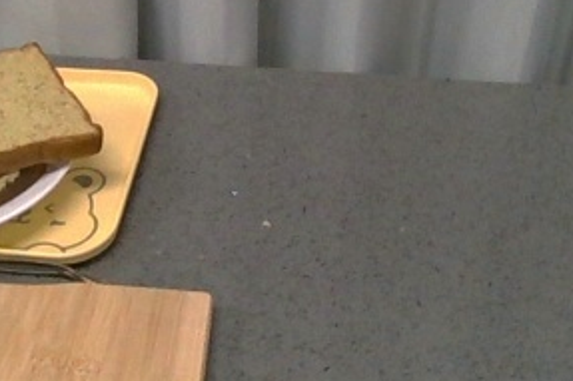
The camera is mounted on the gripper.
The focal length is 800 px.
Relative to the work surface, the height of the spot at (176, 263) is 0.0 cm.
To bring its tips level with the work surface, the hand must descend 28.1 cm.
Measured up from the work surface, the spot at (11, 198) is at 3.2 cm.
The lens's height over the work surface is 35.2 cm.
